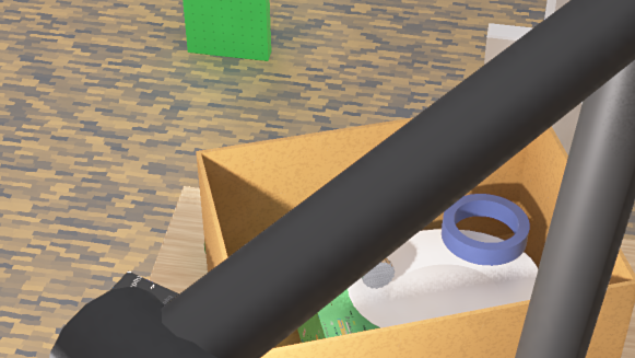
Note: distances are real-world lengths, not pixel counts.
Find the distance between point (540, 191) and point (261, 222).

About 33 cm

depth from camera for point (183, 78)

About 292 cm

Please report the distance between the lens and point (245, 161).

About 142 cm

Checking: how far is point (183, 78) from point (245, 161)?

About 153 cm

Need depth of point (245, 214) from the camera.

About 148 cm

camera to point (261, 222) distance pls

About 149 cm

